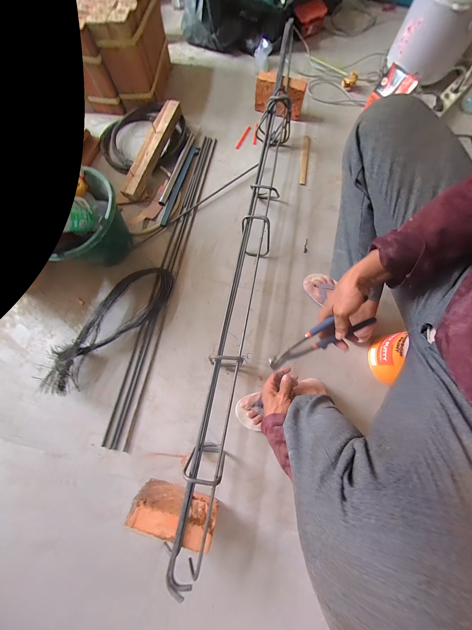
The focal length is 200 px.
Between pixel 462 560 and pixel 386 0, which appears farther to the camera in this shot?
pixel 386 0

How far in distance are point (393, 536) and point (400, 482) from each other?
0.140ft

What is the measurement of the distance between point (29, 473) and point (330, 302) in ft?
2.892

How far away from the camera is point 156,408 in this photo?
58.0cm

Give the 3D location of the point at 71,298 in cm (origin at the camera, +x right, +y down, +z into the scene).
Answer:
(-55.2, -5.6, 66.6)

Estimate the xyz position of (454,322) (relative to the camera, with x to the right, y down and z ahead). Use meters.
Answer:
(0.268, 0.009, 0.242)

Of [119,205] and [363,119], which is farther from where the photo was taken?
[119,205]

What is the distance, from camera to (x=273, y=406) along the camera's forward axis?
420 millimetres

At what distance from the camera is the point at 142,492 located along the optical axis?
0.471 m

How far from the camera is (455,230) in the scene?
0.265 m

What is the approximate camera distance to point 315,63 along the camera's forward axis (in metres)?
0.897

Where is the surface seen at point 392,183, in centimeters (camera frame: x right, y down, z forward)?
(26.4, -22.3, 33.6)

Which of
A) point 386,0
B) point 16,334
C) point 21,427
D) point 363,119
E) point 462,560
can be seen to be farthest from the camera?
point 386,0

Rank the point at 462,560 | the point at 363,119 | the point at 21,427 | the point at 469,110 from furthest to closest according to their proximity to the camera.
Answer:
the point at 469,110 > the point at 21,427 > the point at 363,119 > the point at 462,560

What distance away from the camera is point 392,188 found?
33.8 cm

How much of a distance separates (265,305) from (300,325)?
127 mm

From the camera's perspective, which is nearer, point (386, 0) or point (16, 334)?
point (16, 334)

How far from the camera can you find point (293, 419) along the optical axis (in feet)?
1.186

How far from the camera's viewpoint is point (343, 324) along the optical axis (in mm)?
355

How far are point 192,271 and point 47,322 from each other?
499mm

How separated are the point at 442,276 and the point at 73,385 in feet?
2.975

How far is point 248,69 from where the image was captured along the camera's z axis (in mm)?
858

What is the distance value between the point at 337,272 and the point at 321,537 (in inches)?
20.46
